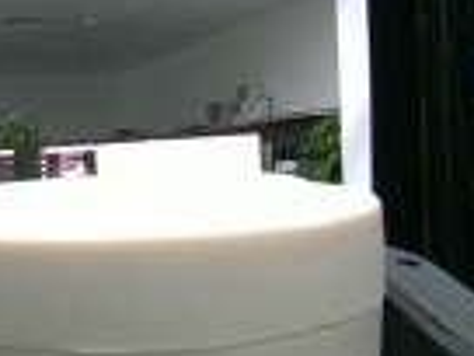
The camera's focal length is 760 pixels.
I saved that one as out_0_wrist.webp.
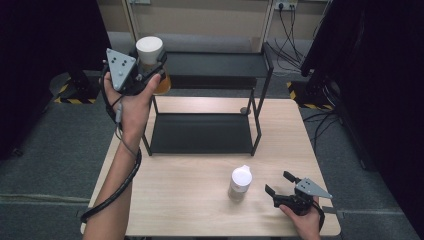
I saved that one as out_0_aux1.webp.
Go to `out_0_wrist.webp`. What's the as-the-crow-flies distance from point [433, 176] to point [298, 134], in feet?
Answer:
Straight line: 14.7 feet.
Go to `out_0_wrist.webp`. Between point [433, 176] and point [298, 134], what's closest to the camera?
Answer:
Point [433, 176], it seems.
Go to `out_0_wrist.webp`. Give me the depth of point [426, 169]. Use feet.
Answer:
Point [426, 169] sits about 4.4 feet away.
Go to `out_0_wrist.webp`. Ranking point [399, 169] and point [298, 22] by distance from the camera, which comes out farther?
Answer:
That would be point [298, 22].
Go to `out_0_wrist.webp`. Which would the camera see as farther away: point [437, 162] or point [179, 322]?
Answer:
The farther one is point [437, 162].
